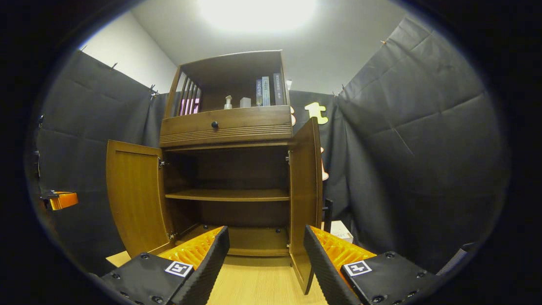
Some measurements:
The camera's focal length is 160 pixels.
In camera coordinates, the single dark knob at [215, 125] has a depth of 55.1 cm.
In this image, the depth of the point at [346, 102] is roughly 119.2 cm.
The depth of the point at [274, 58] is 70.5 cm.
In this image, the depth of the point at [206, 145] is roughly 55.9 cm.
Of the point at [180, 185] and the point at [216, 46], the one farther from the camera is the point at [216, 46].
